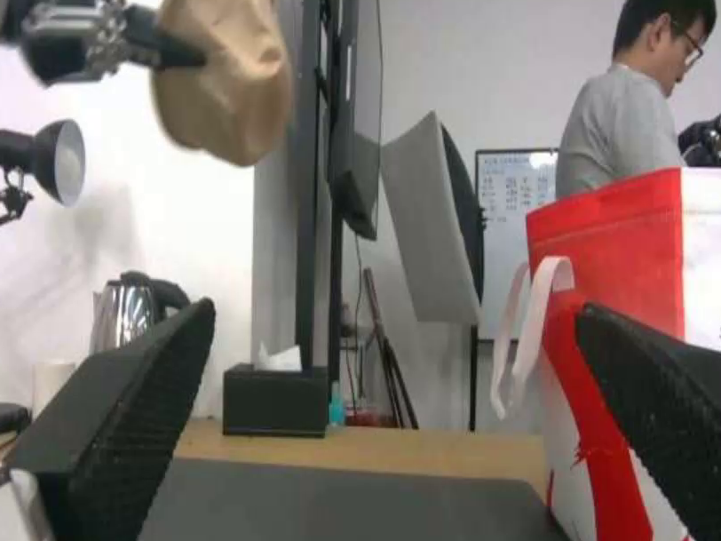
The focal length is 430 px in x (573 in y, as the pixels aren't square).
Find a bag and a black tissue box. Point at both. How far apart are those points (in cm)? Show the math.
Bag: at (675, 249), depth ≈ 31.8 cm
Black tissue box: at (266, 401), depth ≈ 84.7 cm
Gap in the image plane ≈ 44.4 cm
Depth gap = 84.7 - 31.8 = 52.9 cm
Total distance = √(gap in the image plane² + depth gap²) = √(44.4² + 52.9²) = 69.1 cm
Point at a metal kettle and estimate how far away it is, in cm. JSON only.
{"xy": [133, 302], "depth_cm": 85.6}
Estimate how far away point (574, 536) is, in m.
0.45
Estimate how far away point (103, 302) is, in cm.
85.4
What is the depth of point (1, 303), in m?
1.01
